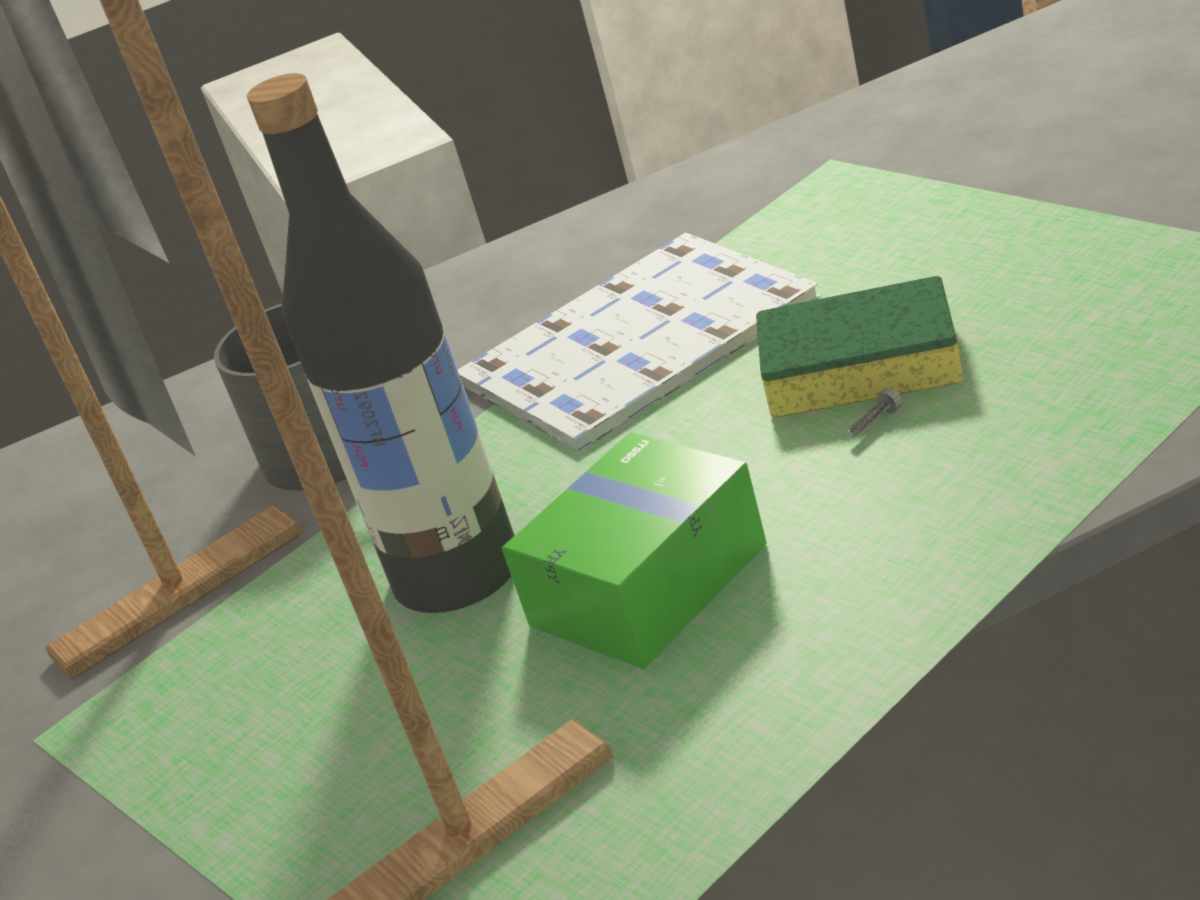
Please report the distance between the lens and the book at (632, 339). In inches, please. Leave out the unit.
46.6
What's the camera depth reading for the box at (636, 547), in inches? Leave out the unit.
36.3
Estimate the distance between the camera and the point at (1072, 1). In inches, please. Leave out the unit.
57.8
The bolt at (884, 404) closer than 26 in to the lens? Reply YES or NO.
NO
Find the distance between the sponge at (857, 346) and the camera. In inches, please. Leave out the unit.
42.0
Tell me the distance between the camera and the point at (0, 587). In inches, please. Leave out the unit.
45.1
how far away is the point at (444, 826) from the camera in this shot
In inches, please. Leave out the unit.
33.7
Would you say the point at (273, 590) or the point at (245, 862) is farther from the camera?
point at (273, 590)
